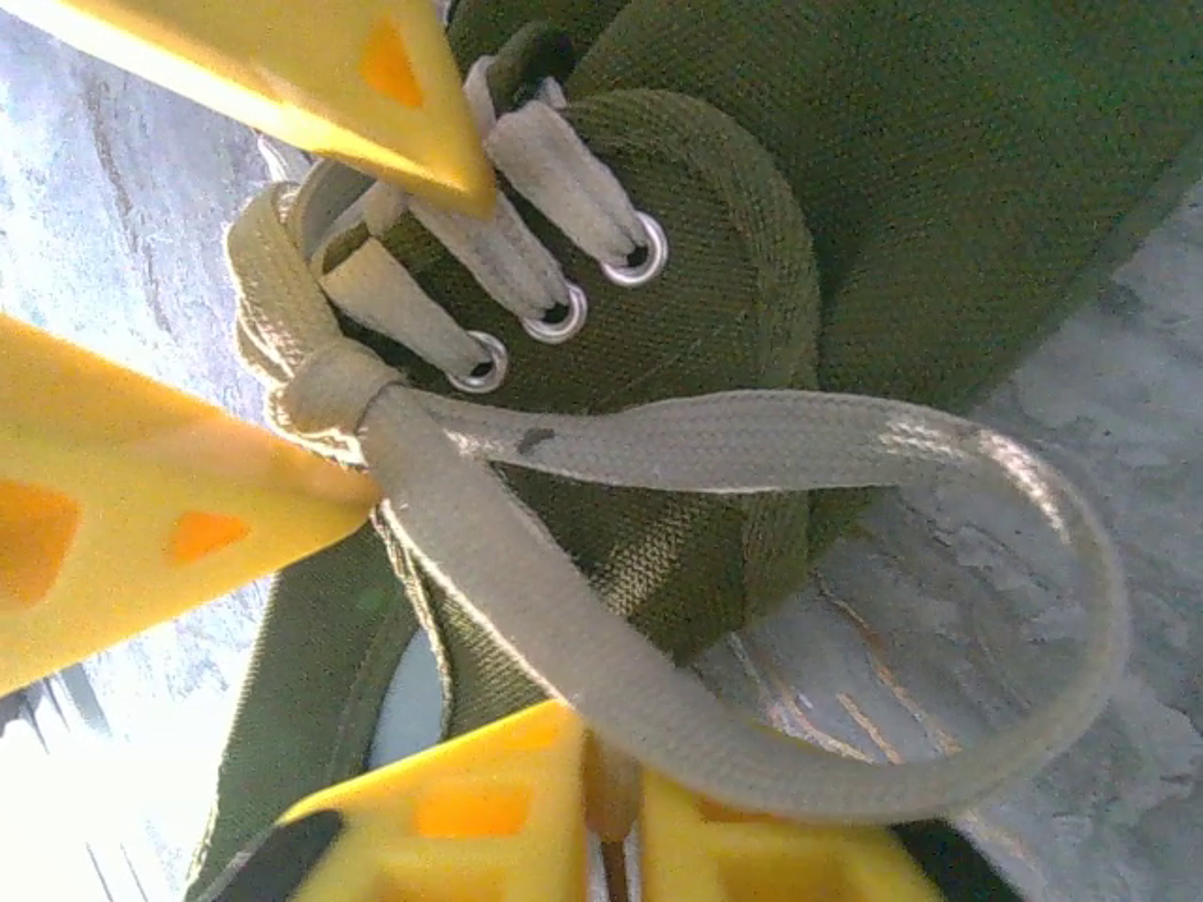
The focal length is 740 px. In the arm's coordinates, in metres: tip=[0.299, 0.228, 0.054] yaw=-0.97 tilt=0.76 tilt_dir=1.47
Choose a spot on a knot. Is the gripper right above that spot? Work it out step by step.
Knot: pixel (335, 393)
Going straight down, the gripper lands at: (746, 661)
Gap right in the picture ≈ -0.013 m
Gap up in the picture ≈ 0.041 m
Picture right, in the arm's axes = (cos(yaw), sin(yaw)) = (cos(-0.97), sin(-0.97)) = (0.565, -0.825)
Picture up, in the arm's axes = (-sin(yaw), cos(yaw)) = (0.825, 0.565)
Move = gap right × picture right + gap up × picture up = -0.013 × (0.565, -0.825) + 0.041 × (0.825, 0.565) = (0.026, 0.034) m
Target = tip + move = (0.299, 0.228) + (0.026, 0.034) = (0.325, 0.262) m
Length of the move = √(0.026² + 0.034²) = 0.043 m
Lined up (within 0.02 m)? 0.043 ≥ 0.02, so no
